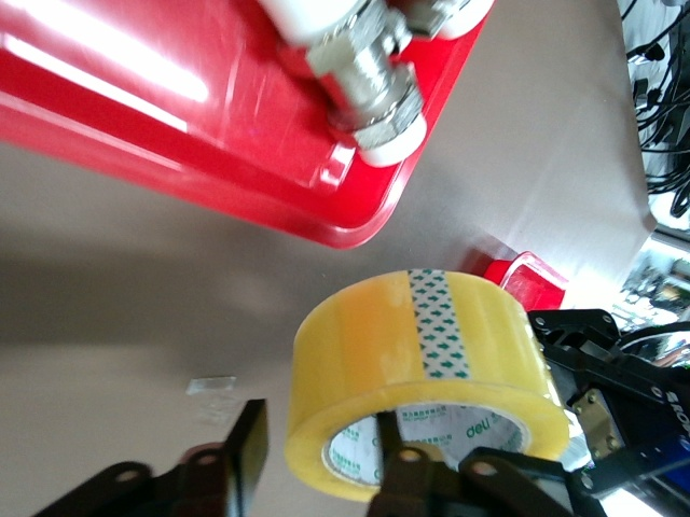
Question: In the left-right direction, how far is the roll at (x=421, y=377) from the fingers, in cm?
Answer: right: 3.3 cm

